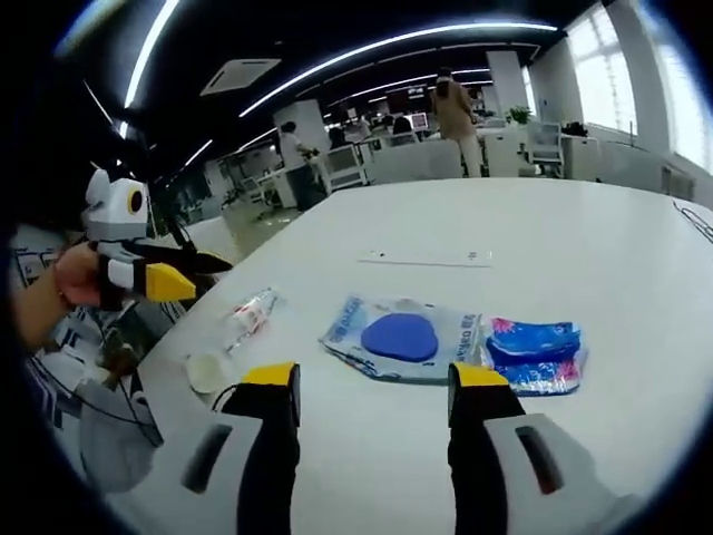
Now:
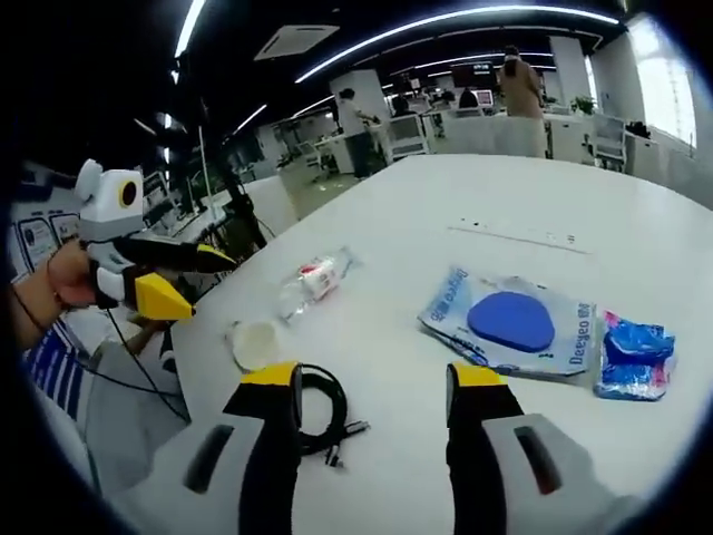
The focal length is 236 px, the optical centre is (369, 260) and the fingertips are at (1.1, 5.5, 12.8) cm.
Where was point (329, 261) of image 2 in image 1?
[255, 301]
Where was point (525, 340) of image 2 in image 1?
[409, 352]
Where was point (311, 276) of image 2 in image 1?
[242, 315]
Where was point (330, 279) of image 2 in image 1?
[257, 316]
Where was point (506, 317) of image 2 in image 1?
[394, 334]
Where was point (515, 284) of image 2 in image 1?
[405, 306]
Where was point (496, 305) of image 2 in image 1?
[386, 326]
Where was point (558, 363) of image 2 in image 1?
[439, 370]
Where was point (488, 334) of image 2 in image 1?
[378, 350]
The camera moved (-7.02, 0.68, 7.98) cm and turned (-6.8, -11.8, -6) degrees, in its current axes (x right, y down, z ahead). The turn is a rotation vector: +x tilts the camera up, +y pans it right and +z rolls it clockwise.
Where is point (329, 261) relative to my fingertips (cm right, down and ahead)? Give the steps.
Same point in image 1: (255, 301)
Lens distortion: too large to triangulate
Depth: about 36.9 cm
Right of the camera: about -6.4 cm
Down from the camera: about 0.2 cm
From the fingertips = (right, down, depth) - fingertips = (-6.4, 0.2, 36.9) - (1.1, 5.5, 12.8) = (-7.5, -5.3, 24.1) cm
If I closed now, would that point be between the fingertips? no
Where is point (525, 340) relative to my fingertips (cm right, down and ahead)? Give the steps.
Same point in image 1: (409, 352)
Lens distortion: too large to triangulate
Depth: about 20.4 cm
Right of the camera: about 16.9 cm
Down from the camera: about 8.8 cm
From the fingertips = (right, down, depth) - fingertips = (16.9, 8.8, 20.4) - (1.1, 5.5, 12.8) = (15.8, 3.3, 7.6) cm
If I closed now, would that point be between the fingertips? no
